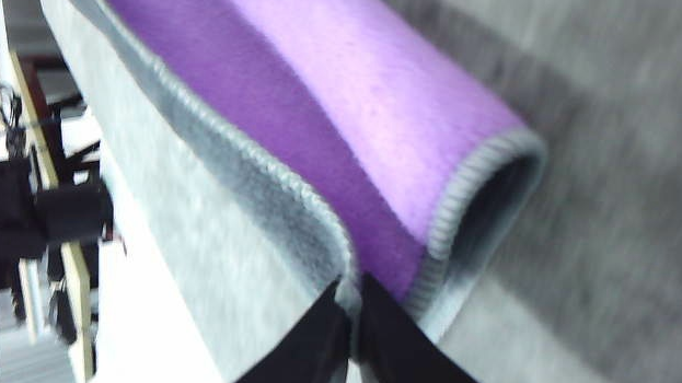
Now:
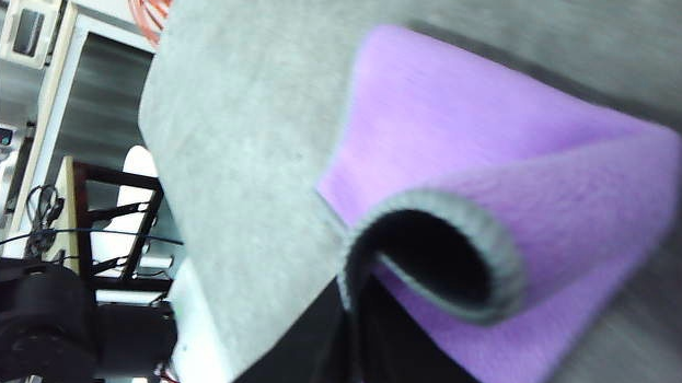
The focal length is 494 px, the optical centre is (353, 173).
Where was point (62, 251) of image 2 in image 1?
[32, 144]
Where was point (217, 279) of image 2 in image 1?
[120, 149]
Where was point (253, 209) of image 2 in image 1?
[125, 81]
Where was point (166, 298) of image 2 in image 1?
[99, 172]
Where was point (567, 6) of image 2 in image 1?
out of view
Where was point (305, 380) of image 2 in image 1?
on the gripper
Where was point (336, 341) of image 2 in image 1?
on the gripper
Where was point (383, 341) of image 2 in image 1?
on the gripper
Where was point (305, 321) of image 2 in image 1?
on the gripper
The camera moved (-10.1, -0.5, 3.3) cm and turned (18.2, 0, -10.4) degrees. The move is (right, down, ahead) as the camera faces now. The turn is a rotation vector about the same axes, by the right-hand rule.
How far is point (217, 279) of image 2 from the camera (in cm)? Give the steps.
In image 1: (120, 149)
Lens distortion: small
Without the rotation = (120, 149) rotated by (-18.2, 0, 10.4) degrees = (109, 265)
Parallax in x = 109 - 217 = -108 px
Pixels from centre = 109 - 353 = -244 px
Depth = (focal length * move right - pixels from centre * move ahead) / parallax = (494 * (-10.1) - (-244) * 3.3) / (-108) = (-4989.4 - (-805.2)) / (-108) = -4184.2 / (-108) = 38.7 cm
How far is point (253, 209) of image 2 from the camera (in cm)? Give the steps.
In image 1: (125, 81)
Lens distortion: small
Without the rotation = (125, 81) rotated by (-18.2, 0, 10.4) degrees = (136, 200)
Parallax in x = 136 - 253 = -117 px
Pixels from centre = 136 - 353 = -217 px
Depth = (focal length * move right - pixels from centre * move ahead) / parallax = (494 * (-10.1) - (-217) * 3.3) / (-117) = (-4989.4 - (-716.1)) / (-117) = -4273.3 / (-117) = 36.5 cm
